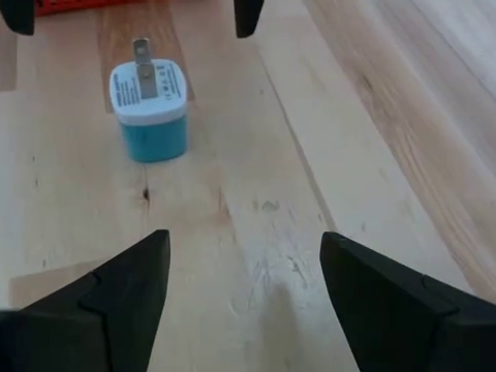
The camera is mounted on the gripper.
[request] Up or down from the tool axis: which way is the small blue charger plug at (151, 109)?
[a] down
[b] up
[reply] [b]
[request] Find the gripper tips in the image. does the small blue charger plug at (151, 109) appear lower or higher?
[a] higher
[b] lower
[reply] [a]
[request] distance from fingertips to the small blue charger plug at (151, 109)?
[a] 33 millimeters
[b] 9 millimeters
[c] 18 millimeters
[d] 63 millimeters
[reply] [d]
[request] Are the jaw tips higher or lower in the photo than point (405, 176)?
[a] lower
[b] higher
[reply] [a]
